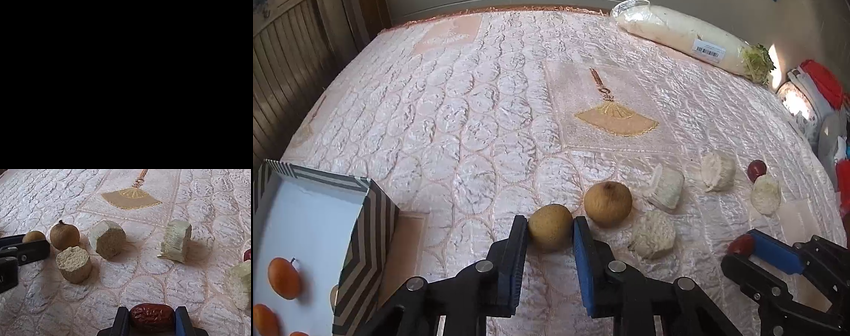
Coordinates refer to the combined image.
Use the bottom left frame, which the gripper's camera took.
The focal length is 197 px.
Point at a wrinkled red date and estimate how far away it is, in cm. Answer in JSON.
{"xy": [152, 317], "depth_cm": 11.6}
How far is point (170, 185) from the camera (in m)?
0.230
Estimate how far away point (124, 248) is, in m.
0.170
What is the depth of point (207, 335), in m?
0.092
